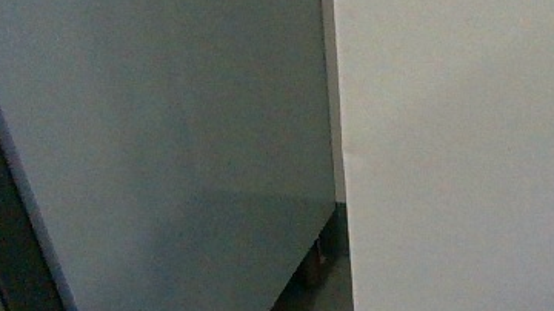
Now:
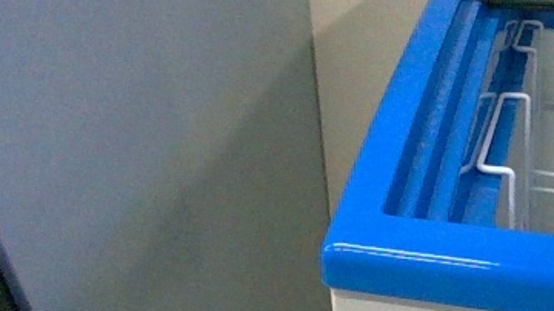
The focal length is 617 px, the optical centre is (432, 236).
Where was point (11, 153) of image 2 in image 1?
[43, 111]
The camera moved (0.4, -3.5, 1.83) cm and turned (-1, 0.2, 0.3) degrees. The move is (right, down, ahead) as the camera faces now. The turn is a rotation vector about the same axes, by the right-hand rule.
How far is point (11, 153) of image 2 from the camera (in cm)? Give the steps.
Match in image 1: (43, 111)
Lens distortion: small
Without the rotation = (43, 111) rotated by (1, -0.2, -0.3) degrees = (38, 102)
Shift in y = 102 - 153 = -51 px
Pixels from centre = 102 - 236 = -134 px
Depth = (focal length * move down - pixels from centre * move ahead) / shift = (617 * (-3.5) - (-134) * 1.83) / (-51) = (-2159.5 - (-245.22)) / (-51) = -1914.28 / (-51) = 37.5 cm
